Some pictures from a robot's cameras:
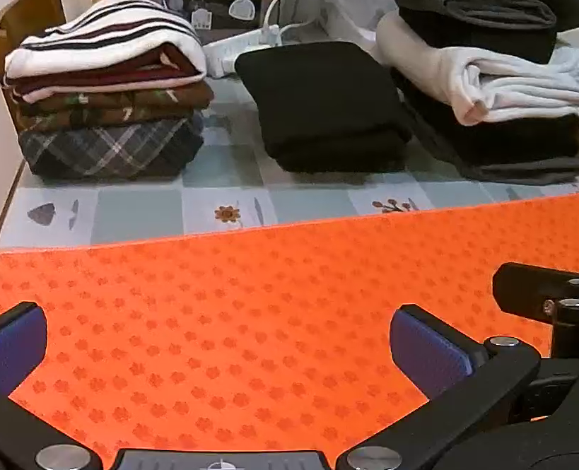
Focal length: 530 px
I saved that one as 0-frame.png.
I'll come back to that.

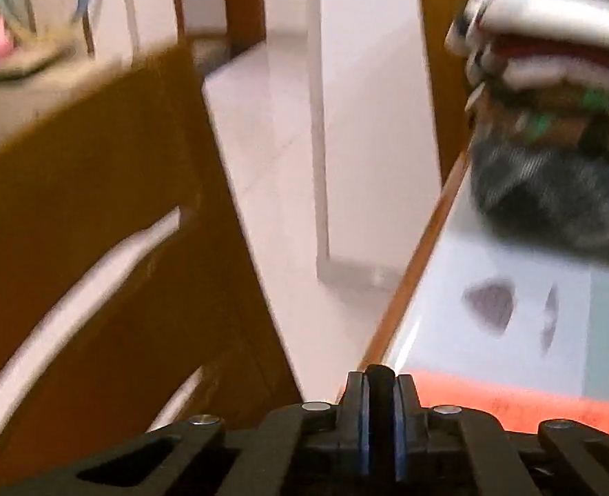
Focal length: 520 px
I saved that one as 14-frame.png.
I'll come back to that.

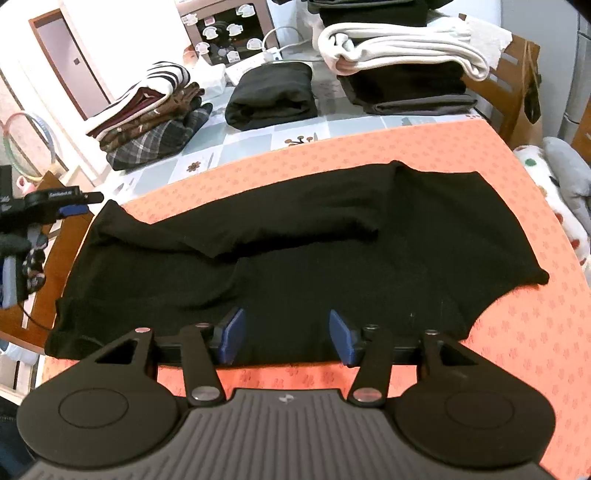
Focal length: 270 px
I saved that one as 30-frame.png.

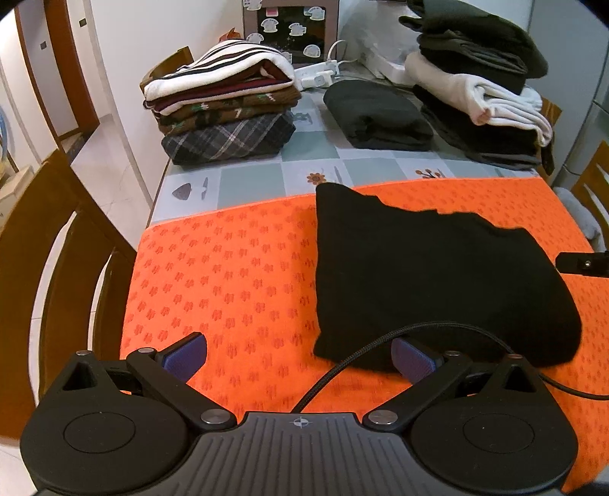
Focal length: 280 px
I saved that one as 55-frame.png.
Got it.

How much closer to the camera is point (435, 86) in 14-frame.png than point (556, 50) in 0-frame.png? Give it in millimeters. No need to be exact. 218
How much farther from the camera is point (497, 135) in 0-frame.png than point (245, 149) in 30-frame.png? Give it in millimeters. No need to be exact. 206
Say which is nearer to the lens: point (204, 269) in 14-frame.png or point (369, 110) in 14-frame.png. point (204, 269) in 14-frame.png
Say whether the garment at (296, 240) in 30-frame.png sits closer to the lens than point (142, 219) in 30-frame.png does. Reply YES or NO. YES
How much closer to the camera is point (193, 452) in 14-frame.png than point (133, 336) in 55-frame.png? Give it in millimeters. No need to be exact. 177
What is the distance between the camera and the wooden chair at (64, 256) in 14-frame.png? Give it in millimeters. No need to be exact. 264
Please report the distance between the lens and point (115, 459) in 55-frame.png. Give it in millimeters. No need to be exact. 39
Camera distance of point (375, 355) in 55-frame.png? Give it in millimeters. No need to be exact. 240
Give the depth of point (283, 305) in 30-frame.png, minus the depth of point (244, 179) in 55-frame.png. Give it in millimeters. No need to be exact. -164
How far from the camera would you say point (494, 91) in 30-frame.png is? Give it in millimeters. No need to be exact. 695
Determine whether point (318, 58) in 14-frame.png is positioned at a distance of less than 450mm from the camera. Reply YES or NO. NO
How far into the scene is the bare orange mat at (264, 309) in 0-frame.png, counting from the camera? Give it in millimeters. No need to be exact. 468
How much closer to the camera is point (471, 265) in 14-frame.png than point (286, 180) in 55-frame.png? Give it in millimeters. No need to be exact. 113
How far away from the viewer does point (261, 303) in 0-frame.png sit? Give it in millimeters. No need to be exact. 474
